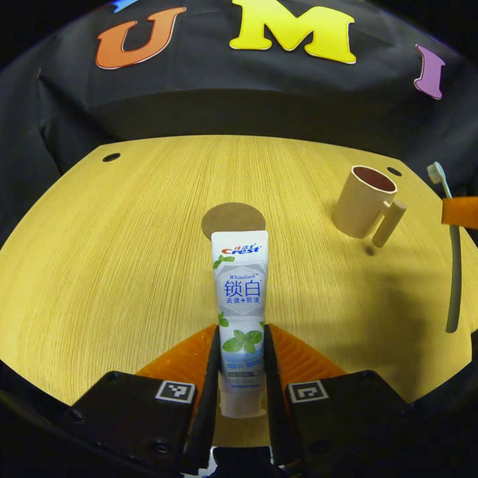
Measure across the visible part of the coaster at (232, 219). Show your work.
Real size ≈ 8.9 cm
Opposite edges: (201, 223), (261, 213)
Size in the image = sqrt((261 - 201)^2 + (223 - 213)^2) = 61 px
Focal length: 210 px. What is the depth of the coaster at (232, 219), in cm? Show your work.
Distance from the camera = focal length * real size / size in the image = 210 * 8.9 / 61 = 30.6 cm
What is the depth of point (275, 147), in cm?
49.7
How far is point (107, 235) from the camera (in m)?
0.271
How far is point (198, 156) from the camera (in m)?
0.440
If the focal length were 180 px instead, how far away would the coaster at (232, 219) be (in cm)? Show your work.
Distance from the camera = focal length * real size / size in the image = 180 * 8.9 / 61 = 26.3 cm
